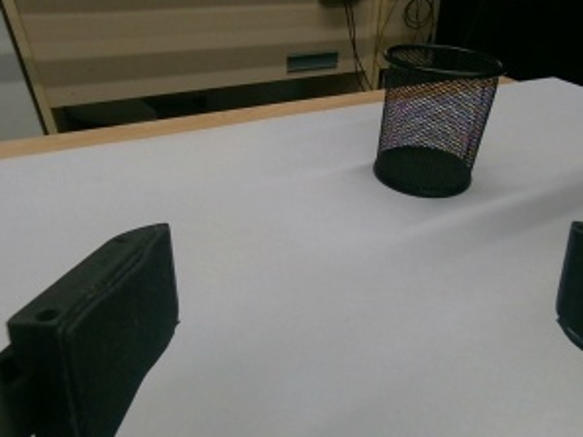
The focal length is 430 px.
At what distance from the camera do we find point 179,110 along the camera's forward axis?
181.8 centimetres

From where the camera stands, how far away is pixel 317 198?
1.073 feet

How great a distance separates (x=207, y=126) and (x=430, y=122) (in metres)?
0.282

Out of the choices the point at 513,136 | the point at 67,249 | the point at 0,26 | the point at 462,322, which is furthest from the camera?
the point at 0,26

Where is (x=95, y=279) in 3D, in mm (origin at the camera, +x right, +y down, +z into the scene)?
(-31, 10, 70)

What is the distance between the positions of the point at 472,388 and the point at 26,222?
294mm

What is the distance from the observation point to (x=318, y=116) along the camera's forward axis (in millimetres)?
470

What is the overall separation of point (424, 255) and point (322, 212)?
0.081 m

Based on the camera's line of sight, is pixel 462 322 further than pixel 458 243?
No

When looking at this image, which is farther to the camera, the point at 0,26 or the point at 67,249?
the point at 0,26

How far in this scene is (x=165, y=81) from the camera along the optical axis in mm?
1400

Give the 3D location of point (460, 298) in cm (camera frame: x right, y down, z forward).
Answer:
(9.7, 4.6, 23.8)

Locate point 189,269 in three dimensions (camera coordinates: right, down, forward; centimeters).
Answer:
(-6.1, 3.1, 26.0)

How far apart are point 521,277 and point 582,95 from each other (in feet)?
1.446

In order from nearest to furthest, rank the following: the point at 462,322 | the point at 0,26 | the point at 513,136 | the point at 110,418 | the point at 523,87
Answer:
the point at 110,418
the point at 462,322
the point at 513,136
the point at 523,87
the point at 0,26

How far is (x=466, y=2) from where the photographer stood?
1418 millimetres

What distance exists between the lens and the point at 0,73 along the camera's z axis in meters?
1.170

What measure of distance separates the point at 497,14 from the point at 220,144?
125.8 cm

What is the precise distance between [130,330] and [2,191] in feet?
1.057

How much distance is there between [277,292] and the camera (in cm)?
24.3

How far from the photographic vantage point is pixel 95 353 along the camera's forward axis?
2.55 inches

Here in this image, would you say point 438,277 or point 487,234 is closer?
point 438,277

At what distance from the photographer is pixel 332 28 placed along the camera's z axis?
1527 millimetres
